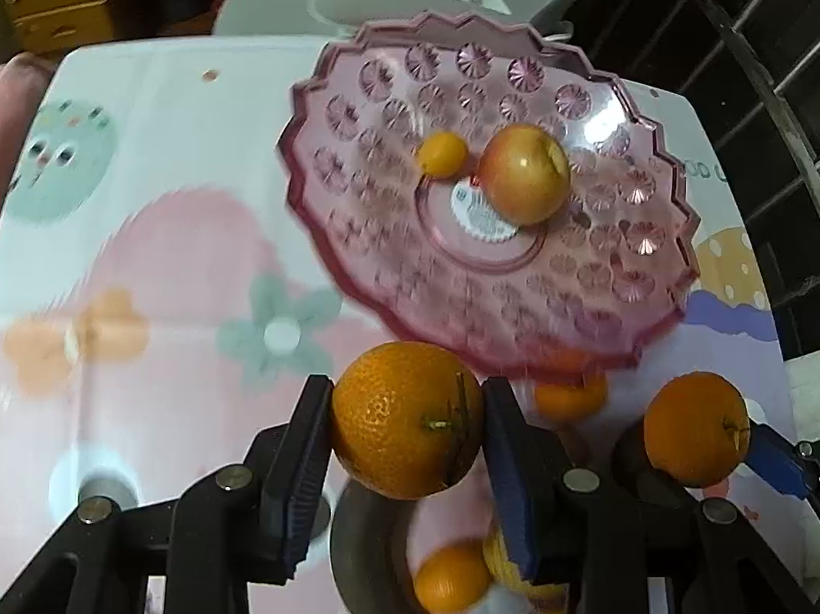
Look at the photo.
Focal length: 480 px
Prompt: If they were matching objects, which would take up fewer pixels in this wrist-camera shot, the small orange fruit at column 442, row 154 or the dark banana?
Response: the small orange fruit

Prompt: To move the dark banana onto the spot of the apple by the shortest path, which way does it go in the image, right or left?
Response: right

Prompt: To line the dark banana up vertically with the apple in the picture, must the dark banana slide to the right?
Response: yes

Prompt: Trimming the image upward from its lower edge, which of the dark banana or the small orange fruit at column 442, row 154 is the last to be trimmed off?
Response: the small orange fruit

